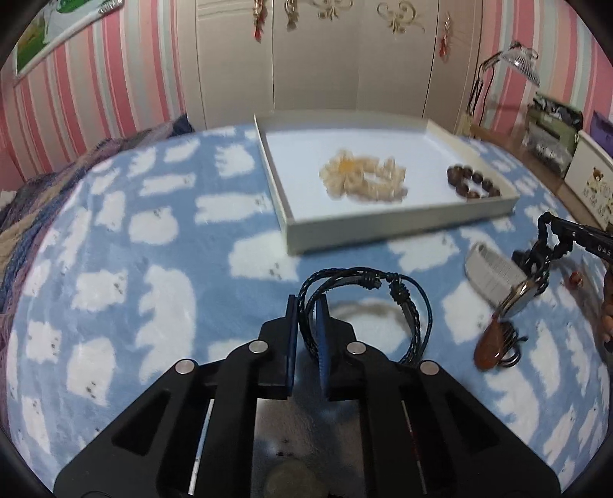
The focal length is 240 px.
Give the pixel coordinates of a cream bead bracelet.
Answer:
[364, 178]

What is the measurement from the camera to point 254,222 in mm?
202

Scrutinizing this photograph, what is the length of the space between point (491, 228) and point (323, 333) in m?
0.262

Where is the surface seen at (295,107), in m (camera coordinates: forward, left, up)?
(0.955, 0.050, 0.624)

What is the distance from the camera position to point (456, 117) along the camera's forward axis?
1.081m

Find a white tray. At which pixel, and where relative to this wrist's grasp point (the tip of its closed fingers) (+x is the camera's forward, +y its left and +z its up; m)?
[291,226], offset (0.028, 0.009, 0.047)

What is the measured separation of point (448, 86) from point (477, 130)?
2.044 feet

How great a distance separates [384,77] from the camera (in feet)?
2.925

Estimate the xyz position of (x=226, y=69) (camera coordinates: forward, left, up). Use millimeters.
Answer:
(750, 334, 729)

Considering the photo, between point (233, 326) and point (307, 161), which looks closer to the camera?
point (233, 326)

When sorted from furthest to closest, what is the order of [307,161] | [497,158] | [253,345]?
[497,158]
[307,161]
[253,345]

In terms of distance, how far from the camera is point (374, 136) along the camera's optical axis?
35.3 centimetres

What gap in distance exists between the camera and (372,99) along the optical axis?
0.979 m

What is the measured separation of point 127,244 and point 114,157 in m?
0.267

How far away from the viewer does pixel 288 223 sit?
15.6 centimetres

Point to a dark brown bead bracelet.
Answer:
(476,179)

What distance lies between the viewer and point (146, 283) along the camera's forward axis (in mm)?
151

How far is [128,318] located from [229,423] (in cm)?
14.1

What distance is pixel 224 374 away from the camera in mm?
63
